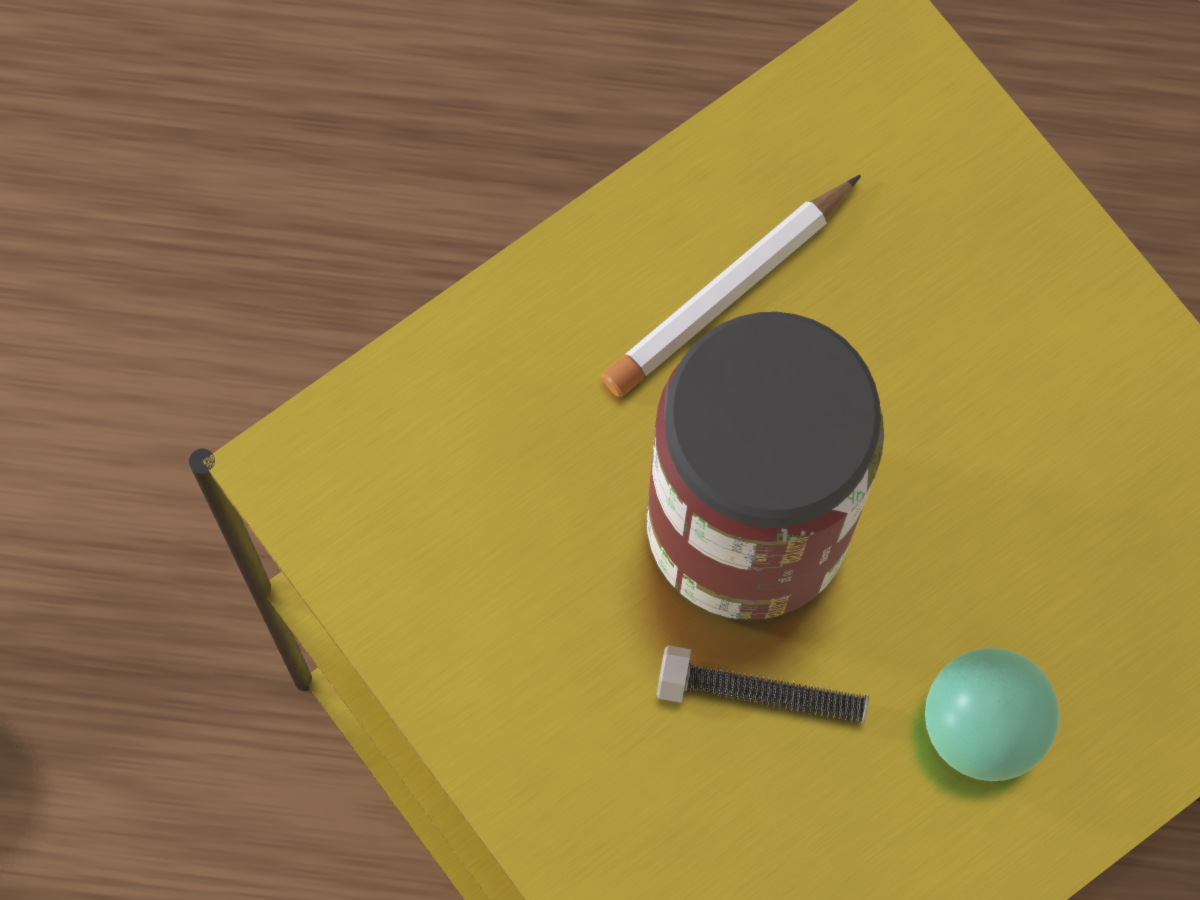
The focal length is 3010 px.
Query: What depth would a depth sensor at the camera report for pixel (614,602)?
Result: 100.1 cm
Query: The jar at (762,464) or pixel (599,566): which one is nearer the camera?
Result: The jar at (762,464)
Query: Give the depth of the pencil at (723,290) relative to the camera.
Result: 102.0 cm
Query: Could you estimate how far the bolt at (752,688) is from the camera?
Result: 98.2 cm
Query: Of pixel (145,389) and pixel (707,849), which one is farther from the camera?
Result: Pixel (145,389)
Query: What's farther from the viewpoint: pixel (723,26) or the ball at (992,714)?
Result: Pixel (723,26)
